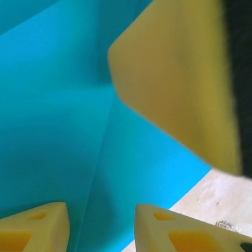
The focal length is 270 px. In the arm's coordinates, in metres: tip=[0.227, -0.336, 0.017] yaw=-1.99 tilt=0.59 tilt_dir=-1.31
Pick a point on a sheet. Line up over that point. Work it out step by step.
Sheet: pixel (21, 109)
Where the gripper would land: (93, 209)
Gap right in the picture ≈ -0.026 m
Gap up in the picture ≈ 0.038 m
Picture right, in the arm's axes = (cos(yaw), sin(yaw)) = (cos(-1.99), sin(-1.99)) = (-0.407, -0.913)
Picture up, in the arm's axes = (-sin(yaw), cos(yaw)) = (0.913, -0.407)
Move = gap right × picture right + gap up × picture up = -0.026 × (-0.407, -0.913) + 0.038 × (0.913, -0.407) = (0.045, 0.008) m
Goal = tip + move = (0.227, -0.336) + (0.045, 0.008) = (0.272, -0.328) m
Length of the move = √(0.045² + 0.008²) = 0.046 m
Lined up already (within 0.02 m)? 0.046 ≥ 0.02, so no
